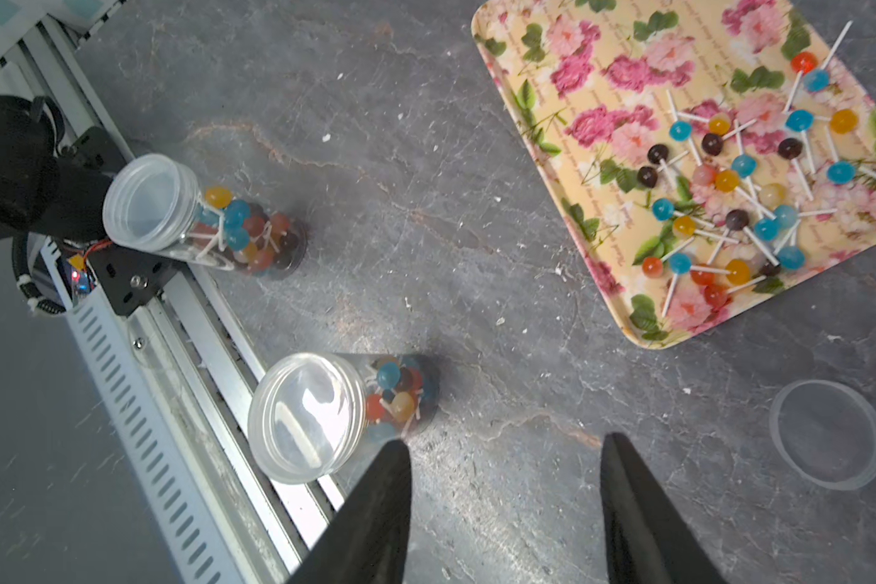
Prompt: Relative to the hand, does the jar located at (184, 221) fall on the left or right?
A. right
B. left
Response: B

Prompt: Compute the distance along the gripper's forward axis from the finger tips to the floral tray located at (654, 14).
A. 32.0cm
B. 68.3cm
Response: A

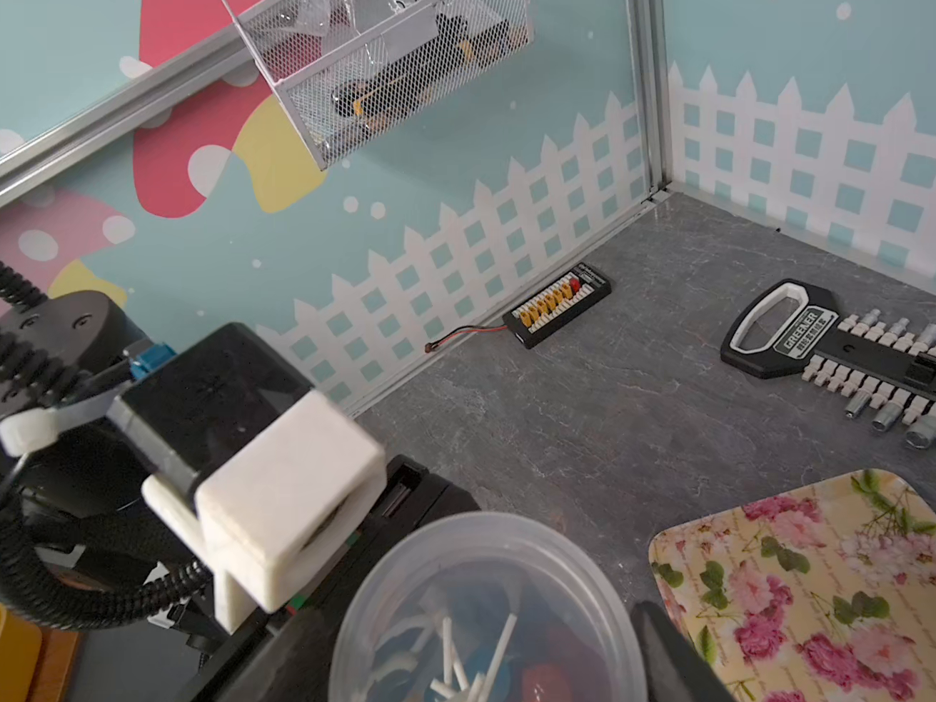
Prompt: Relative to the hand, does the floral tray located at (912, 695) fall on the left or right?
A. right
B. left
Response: A

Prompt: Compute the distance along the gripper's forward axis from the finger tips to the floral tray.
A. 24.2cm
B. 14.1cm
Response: B

